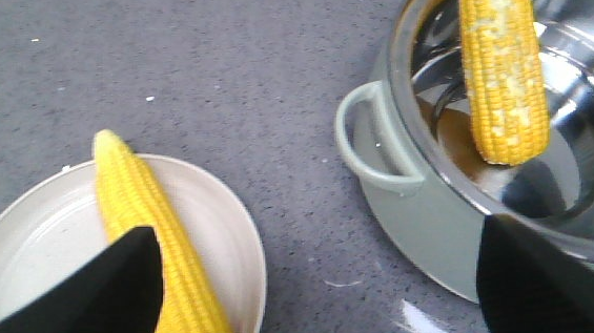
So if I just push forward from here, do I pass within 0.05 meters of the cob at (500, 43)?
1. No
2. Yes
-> 1
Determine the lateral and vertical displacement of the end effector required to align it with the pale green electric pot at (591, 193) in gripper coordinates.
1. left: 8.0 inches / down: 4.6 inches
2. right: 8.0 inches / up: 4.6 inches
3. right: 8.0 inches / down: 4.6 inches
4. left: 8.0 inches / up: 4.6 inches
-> 3
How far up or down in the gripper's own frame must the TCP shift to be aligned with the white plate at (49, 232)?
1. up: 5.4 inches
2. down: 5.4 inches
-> 2
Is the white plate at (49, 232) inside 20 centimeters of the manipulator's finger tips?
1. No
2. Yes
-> 1
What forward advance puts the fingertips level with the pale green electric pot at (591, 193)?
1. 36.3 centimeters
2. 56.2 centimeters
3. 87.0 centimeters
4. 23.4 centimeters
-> 4
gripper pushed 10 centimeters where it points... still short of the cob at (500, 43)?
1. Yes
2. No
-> 1
